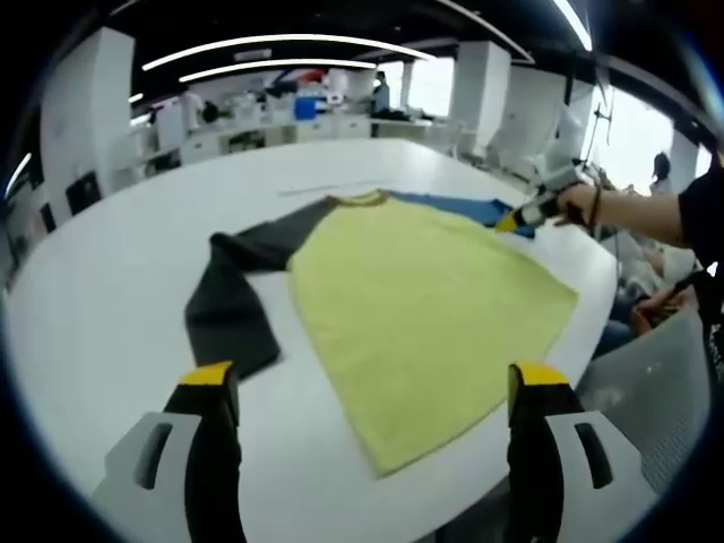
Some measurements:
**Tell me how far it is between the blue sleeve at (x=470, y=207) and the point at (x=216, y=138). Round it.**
My estimate is 220 centimetres.

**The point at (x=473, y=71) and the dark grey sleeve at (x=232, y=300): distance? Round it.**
Around 480 centimetres, point to point.

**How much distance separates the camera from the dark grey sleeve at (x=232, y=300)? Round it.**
It's roughly 23 centimetres from the lens.

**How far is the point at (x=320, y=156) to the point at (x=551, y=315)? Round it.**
Approximately 77 centimetres.

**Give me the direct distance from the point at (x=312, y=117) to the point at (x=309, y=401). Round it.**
256 centimetres or so.

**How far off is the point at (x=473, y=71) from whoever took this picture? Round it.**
Maybe 291 centimetres.

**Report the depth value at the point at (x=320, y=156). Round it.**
Maybe 74 centimetres.

